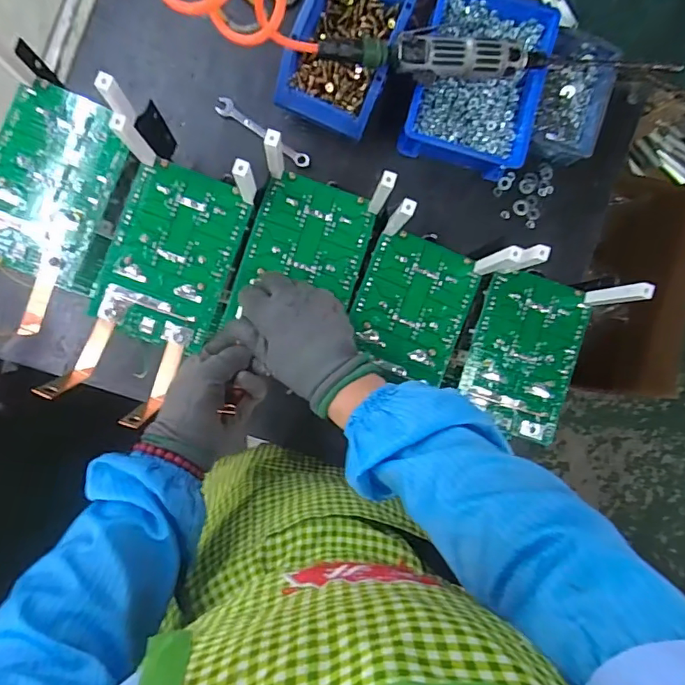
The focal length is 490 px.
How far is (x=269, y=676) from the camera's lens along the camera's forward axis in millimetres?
210

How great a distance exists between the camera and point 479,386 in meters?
0.502

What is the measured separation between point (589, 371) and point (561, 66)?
841 millimetres

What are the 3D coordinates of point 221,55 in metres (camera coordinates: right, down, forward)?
(-0.148, -0.351, 0.601)

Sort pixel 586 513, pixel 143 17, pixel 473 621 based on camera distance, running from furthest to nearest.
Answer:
pixel 143 17 > pixel 586 513 > pixel 473 621

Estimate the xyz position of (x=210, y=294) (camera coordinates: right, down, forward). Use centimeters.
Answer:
(-12.8, -4.7, 47.7)

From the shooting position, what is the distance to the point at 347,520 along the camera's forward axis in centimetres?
45.5

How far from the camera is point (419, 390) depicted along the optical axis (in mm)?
389

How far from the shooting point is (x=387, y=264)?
49.3 cm

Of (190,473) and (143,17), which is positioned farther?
(143,17)

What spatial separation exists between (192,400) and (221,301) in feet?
0.335

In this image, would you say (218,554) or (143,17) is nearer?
(218,554)

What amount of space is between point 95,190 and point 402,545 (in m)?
0.442

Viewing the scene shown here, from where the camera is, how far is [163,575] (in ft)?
1.235

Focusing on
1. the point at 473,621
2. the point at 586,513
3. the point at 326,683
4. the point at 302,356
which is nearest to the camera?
the point at 326,683

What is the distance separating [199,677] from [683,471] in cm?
162.5

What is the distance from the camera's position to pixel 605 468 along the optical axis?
1.398 meters

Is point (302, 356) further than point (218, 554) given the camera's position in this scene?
No

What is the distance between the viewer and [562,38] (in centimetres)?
60.6

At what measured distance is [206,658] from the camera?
0.782ft

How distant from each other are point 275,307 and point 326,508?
0.638 ft

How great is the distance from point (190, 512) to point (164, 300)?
0.199m

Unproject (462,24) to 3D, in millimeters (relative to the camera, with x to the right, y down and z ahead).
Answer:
(145, -383, 592)
